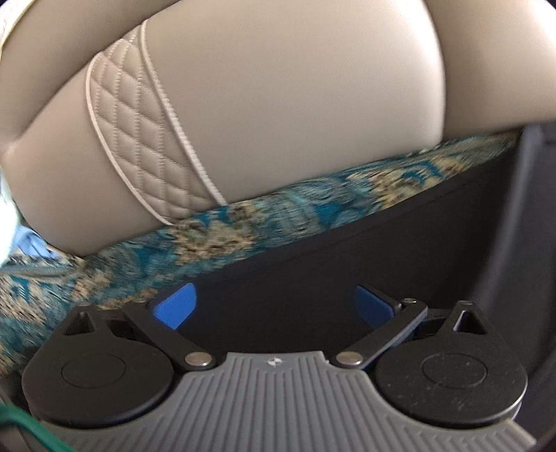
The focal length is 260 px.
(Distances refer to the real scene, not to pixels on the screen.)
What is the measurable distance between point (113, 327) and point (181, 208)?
22.5cm

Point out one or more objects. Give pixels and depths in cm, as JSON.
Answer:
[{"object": "pants", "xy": [243, 226], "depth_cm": 26.8}]

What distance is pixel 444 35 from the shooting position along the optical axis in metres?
0.181

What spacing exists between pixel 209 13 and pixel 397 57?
18.0cm

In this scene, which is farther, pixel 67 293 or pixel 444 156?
pixel 67 293

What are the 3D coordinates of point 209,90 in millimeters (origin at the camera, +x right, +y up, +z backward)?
(-60, 118, -204)

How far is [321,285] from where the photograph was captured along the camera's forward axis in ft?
0.656

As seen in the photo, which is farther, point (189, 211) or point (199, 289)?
point (189, 211)

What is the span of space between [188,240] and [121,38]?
244mm

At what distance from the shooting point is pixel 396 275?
182mm

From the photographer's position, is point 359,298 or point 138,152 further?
point 138,152

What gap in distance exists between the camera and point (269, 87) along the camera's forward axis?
0.207 meters

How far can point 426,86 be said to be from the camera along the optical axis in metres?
0.212

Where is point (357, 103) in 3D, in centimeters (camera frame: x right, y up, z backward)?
(7.8, 11.5, -22.2)

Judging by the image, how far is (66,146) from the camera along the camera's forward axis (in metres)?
0.225

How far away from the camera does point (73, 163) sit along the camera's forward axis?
238 mm

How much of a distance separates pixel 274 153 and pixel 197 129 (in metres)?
0.079

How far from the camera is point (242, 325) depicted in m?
0.202
